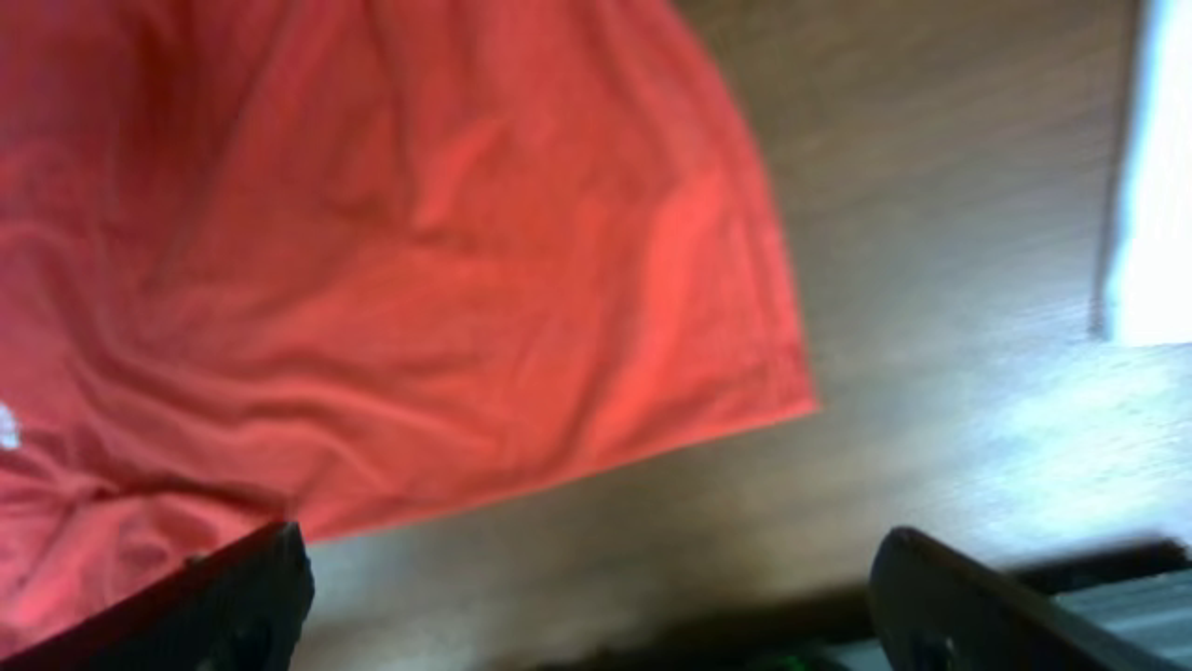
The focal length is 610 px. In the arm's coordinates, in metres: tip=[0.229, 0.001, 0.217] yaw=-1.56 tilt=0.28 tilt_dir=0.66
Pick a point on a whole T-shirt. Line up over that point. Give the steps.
Whole T-shirt: at (395, 282)
Going straight down, the gripper lands at: (670, 311)
Gap right in the image ≈ -0.154 m
Gap up in the image ≈ 0.013 m
Image right, in the arm's axes = (cos(yaw), sin(yaw)) = (cos(-1.56), sin(-1.56)) = (0.011, -1.000)
Image up, in the arm's axes = (-sin(yaw), cos(yaw)) = (1.000, 0.011)
Move = gap right × image right + gap up × image up = -0.154 × (0.011, -1.000) + 0.013 × (1.000, 0.011) = (0.011, 0.154) m
Target = tip + move = (0.229, 0.001) + (0.011, 0.154) = (0.240, 0.155) m
Distance to move = √(0.011² + 0.154²) = 0.154 m
Already lined up (within 0.02 m)? 0.154 ≥ 0.02, so no
